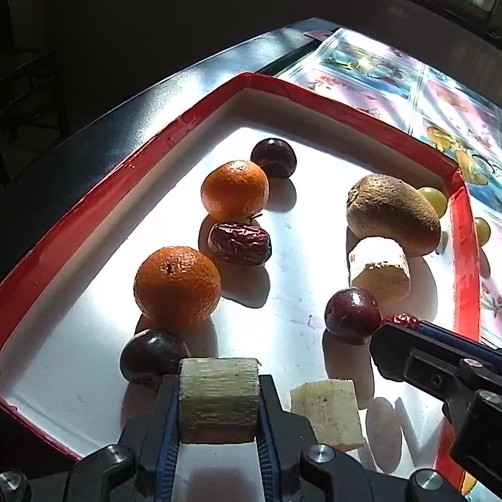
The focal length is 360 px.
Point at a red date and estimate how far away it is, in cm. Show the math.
Pixel: (236, 242)
Edge pixels: (207, 237), (271, 249)
Apparent span = sqrt((271 - 207)**2 + (249 - 237)**2) = 65 px
Real span ~ 3.2 cm
Distance from the camera = focal length * real span / apparent span = 360 * 3.2 / 65 = 17.7 cm
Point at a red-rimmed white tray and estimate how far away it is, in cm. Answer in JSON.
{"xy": [43, 346], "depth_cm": 15.2}
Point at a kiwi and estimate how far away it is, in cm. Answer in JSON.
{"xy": [383, 205], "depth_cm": 17.8}
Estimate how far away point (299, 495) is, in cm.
7.0
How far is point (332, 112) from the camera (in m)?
0.262
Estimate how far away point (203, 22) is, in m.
1.167
